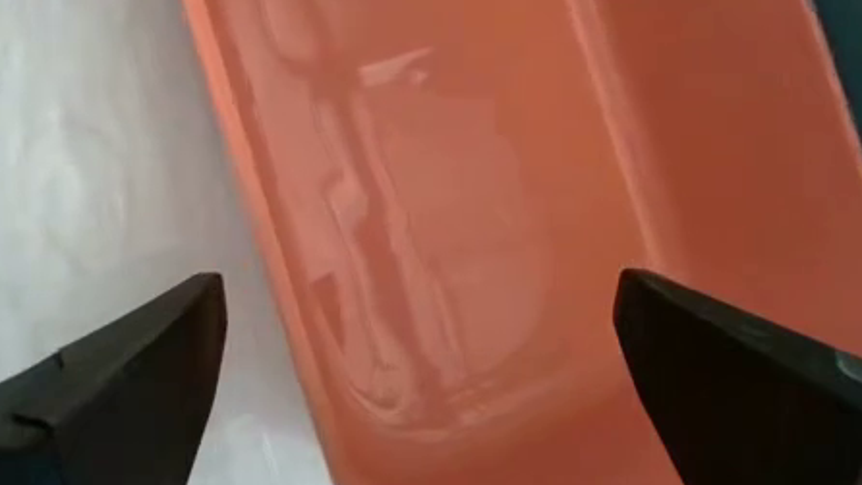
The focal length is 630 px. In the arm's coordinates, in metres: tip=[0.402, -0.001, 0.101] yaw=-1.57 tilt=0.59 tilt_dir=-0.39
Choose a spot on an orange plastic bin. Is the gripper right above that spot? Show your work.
Orange plastic bin: pixel (528, 109)
Spot straight below the gripper: (329, 317)
Error right in the picture ≈ 0.072 m
Error up in the picture ≈ 0.075 m
Picture right, in the arm's axes = (cos(yaw), sin(yaw)) = (cos(-1.57), sin(-1.57)) = (0.001, -1.000)
Picture up, in the arm's axes = (-sin(yaw), cos(yaw)) = (1.000, 0.001)
Move = error right · picture right + error up · picture up = 0.072 · (0.001, -1.000) + 0.075 · (1.000, 0.001) = (0.075, -0.072) m
New position = tip + move = (0.402, -0.001) + (0.075, -0.072) = (0.477, -0.073) m
Distance to move = √(0.075² + (-0.072)²) = 0.104 m
Lined up (within 0.02 m)? 0.104 ≥ 0.02, so no
